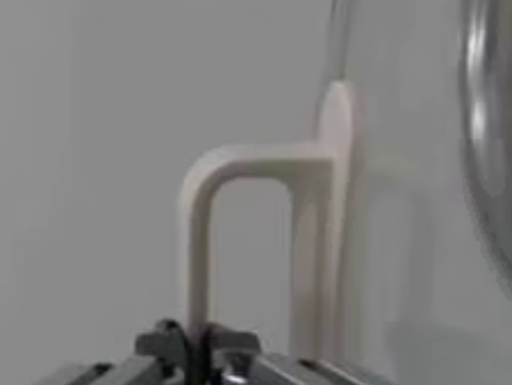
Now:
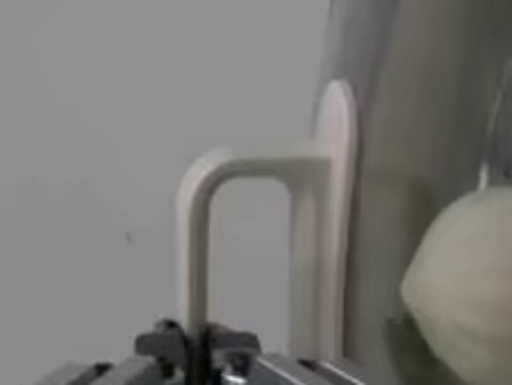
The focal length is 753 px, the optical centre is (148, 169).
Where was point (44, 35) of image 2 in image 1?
out of view
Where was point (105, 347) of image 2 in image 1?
[187, 122]
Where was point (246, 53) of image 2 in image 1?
out of view
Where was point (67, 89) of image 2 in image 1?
out of view
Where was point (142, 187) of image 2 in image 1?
out of view
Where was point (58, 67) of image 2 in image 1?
out of view
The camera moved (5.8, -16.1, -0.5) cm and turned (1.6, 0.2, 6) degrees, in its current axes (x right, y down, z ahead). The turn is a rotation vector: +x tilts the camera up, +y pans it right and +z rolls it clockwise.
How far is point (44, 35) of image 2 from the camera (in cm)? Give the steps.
Same point in image 1: out of view, so can't triangulate
Depth by eye ≈ 54.9 cm
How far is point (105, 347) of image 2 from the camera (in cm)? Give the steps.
Same point in image 1: (187, 122)
Lens distortion: small
Without the rotation = (187, 122) rotated by (-1.6, -0.2, -6) degrees = (180, 139)
Parallax in y = 139 - 347 = -208 px
Pixels from centre = 139 - 169 = -30 px
Depth = (focal length × move down - pixels from centre × move ahead) / parallax = (753 × (-16.1) - (-30) × (-0.5)) / (-208) = (-12123.3 - 15) / (-208) = -12138.3 / (-208) = 58.4 cm
